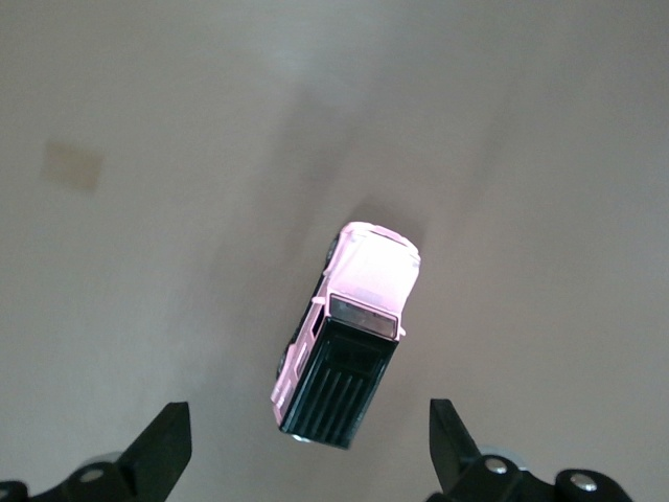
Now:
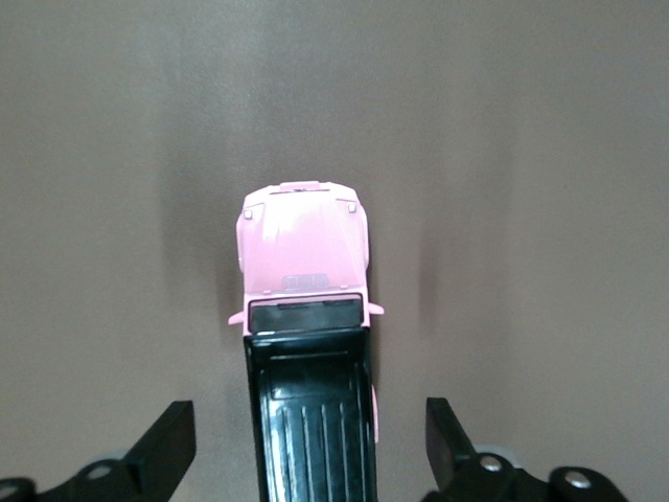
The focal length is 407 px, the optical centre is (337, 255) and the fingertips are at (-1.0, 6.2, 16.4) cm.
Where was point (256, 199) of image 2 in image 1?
[360, 229]
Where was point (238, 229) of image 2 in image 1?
[341, 243]
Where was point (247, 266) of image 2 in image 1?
[337, 270]
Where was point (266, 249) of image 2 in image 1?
[353, 266]
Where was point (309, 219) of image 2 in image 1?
[387, 259]
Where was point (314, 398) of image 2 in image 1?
[349, 370]
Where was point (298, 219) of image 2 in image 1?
[381, 256]
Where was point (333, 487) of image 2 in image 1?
[331, 425]
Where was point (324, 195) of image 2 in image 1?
[402, 247]
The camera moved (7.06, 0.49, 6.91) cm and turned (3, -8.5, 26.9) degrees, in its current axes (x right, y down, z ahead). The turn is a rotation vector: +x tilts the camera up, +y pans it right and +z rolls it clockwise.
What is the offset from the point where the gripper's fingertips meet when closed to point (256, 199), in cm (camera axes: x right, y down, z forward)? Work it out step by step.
Match in image 1: (360, 229)
Lens distortion: small
Corrected for the turn = (360, 229) rotated by (-3, 8.5, -26.9) degrees = (410, 228)
Parallax in x = 410 - 256 = 154 px
Pixels from centre = 410 - 337 = 73 px
Depth = (focal length * move right - pixels from centre * move ahead) / parallax = (407 * 7.06 - 73 * 6.91) / 154 = (2873.42 - 504.43) / 154 = 2368.99 / 154 = 15.4 cm
Right of the camera = (x - centre x) * depth / focal length = (256 - 337) * 15.4 / 407 = -3.1 cm
Down from the camera = (y - centre y) * depth / focal length = (199 - 255) * 15.4 / 407 = -2.1 cm
Offset = (right, down, depth) - fingertips = (-3.1, -2.1, 15.4) - (-1.0, 6.2, 16.4) = (-2.1, -8.3, -1.0) cm
Between the fingers? no
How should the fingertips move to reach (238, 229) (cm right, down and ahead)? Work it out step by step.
Match in image 1: (341, 243)
Lens distortion: small
Corrected for the turn = (341, 243) rotated by (-3, 8.5, -26.9) degrees = (399, 249)
Parallax in x = 399 - 238 = 161 px
Pixels from centre = 399 - 337 = 62 px
Depth = (focal length * move right - pixels from centre * move ahead) / parallax = (407 * 7.06 - 62 * 6.91) / 161 = (2873.42 - 428.42) / 161 = 2445 / 161 = 15.2 cm
Right of the camera = (x - centre x) * depth / focal length = (238 - 337) * 15.2 / 407 = -3.7 cm
Down from the camera = (y - centre y) * depth / focal length = (229 - 255) * 15.2 / 407 = -1.0 cm
Offset = (right, down, depth) - fingertips = (-3.7, -1.0, 15.2) - (-1.0, 6.2, 16.4) = (-2.7, -7.2, -1.2) cm
Between the fingers? no
